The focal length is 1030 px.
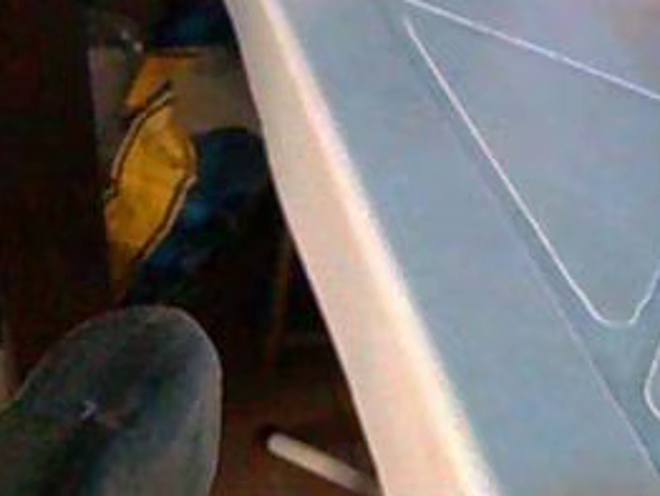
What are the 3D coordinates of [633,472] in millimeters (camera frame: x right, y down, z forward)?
(45, 34, 146)

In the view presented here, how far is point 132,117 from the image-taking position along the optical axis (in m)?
0.86

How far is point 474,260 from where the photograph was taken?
186mm

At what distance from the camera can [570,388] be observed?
0.16 m

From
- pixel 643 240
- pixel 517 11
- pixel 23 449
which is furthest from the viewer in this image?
pixel 517 11

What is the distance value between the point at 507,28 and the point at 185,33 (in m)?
0.63

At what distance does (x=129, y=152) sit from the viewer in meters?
0.87

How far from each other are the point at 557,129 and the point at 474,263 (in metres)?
0.06

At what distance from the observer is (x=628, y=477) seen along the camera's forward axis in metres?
0.15

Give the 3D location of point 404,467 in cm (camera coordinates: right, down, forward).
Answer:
(1.3, 3.8, 17.5)

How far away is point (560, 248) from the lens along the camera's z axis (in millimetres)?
191

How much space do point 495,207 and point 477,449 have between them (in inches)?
2.53

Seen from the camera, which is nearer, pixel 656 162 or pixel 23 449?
pixel 23 449

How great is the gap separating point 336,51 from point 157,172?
63.2cm

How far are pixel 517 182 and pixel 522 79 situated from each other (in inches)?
1.85

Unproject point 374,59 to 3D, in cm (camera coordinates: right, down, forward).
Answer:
(1.1, -4.5, 24.9)

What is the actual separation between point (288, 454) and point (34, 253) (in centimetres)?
49.4

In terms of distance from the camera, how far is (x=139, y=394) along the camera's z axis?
8.4 centimetres

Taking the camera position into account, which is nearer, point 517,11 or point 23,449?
point 23,449

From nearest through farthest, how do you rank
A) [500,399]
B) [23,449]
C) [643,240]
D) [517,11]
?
[23,449] → [500,399] → [643,240] → [517,11]

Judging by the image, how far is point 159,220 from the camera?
0.89 m

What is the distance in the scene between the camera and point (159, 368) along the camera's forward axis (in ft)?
0.29

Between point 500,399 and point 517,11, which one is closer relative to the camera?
point 500,399
